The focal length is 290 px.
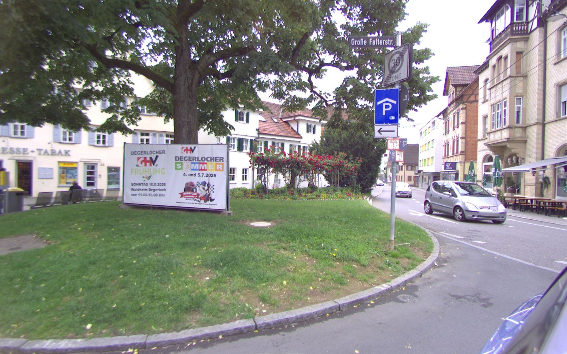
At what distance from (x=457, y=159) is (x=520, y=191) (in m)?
15.3

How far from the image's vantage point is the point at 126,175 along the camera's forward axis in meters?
8.92

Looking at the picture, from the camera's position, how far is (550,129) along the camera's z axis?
1809cm

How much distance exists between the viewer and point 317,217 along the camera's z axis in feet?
26.0

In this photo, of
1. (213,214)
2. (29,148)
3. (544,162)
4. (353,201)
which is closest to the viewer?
(213,214)

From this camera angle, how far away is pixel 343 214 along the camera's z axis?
9.08m

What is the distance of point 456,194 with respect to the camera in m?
12.0

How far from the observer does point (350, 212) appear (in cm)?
958

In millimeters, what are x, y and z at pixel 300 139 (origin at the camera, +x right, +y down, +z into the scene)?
(2163, -3528, 31042)

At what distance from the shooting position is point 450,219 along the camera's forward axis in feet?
37.2

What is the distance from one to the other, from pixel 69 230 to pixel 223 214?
3289 millimetres

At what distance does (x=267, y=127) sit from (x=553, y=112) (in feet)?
69.9

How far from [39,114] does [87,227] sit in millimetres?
4347

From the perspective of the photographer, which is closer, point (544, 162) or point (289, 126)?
point (544, 162)

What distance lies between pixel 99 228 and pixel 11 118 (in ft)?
13.2

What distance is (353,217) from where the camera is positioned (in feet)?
28.2

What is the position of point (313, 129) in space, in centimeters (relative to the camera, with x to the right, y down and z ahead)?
(383, -481, 3285)

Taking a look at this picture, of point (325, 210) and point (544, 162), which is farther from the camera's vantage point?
point (544, 162)

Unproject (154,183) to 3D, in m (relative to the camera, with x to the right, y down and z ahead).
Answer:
(-3.69, 0.27, 8.67)

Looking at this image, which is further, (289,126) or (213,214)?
(289,126)

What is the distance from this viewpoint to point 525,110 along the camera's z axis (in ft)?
64.8

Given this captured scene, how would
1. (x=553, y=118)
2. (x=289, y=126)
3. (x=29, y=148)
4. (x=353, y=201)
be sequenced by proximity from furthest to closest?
(x=289, y=126)
(x=29, y=148)
(x=553, y=118)
(x=353, y=201)

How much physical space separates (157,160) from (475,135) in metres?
35.9
